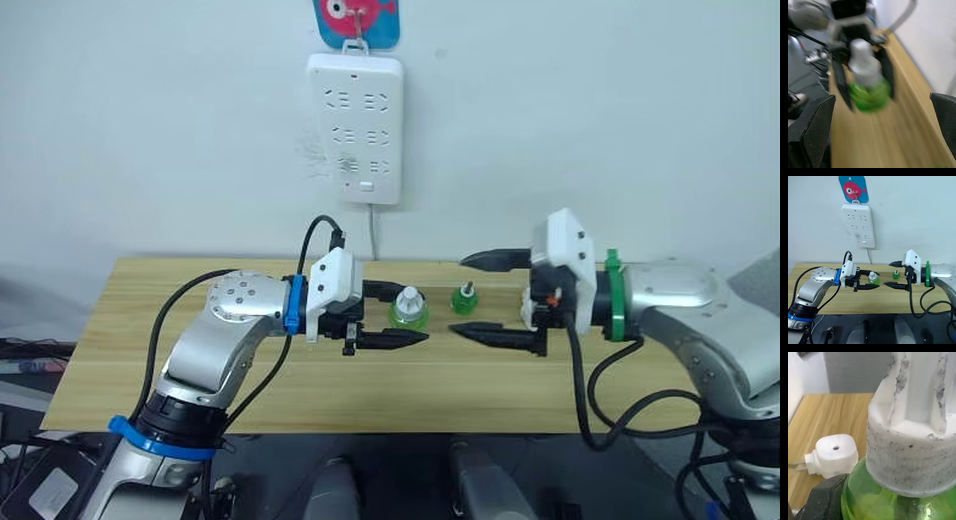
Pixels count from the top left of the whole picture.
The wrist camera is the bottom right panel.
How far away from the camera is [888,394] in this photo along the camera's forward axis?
0.205ft

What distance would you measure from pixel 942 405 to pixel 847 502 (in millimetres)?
37

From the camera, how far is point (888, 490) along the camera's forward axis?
6.5 centimetres

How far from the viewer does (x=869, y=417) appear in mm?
64

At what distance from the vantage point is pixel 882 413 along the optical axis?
62 mm

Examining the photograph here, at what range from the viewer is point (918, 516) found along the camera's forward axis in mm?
65

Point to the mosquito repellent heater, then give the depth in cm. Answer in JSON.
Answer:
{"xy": [829, 454], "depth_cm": 33.3}

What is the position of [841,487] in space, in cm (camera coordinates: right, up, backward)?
(-0.9, -1.6, -7.9)

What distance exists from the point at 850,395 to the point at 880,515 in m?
0.466

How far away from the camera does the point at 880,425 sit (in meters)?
0.061

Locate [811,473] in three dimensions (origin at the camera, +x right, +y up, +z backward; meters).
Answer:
(-0.079, -0.051, -0.350)

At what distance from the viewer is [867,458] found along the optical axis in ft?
0.224

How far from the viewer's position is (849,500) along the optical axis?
73 millimetres
